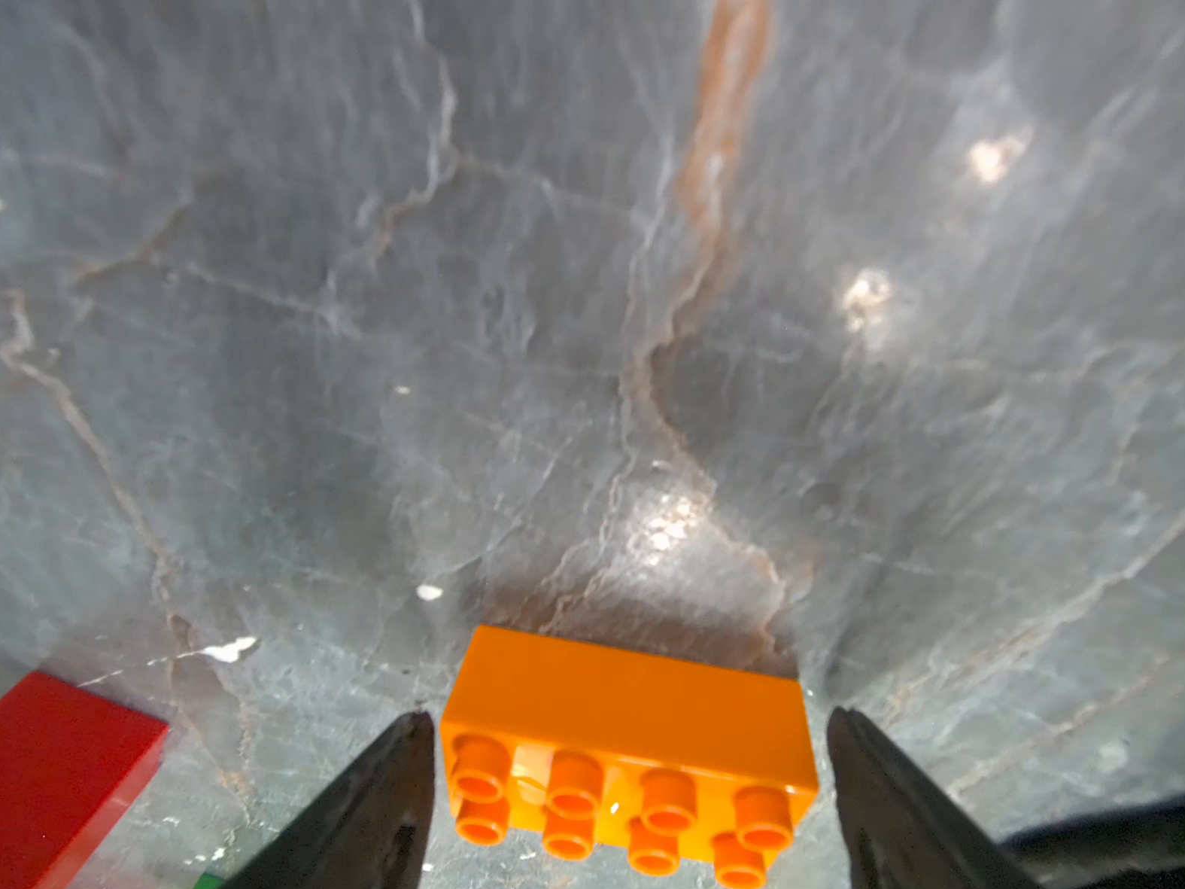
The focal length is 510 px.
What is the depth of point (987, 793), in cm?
11.3
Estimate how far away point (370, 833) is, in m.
0.07
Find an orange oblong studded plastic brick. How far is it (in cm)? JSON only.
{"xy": [645, 754], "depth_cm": 8.3}
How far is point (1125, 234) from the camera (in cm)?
5.5
